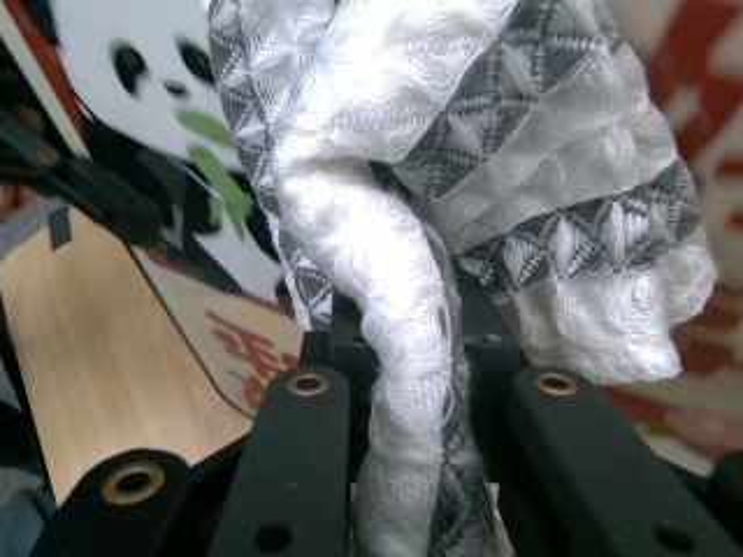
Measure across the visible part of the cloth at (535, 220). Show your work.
Physical size ~ 6.7 cm
Endpoints: (294, 295), (689, 173)
Size in pixels = sqrt((689 - 294)**2 + (295 - 173)**2) = 413 px
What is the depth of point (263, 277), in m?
0.195
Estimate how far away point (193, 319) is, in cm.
25.5
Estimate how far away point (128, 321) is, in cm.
40.8
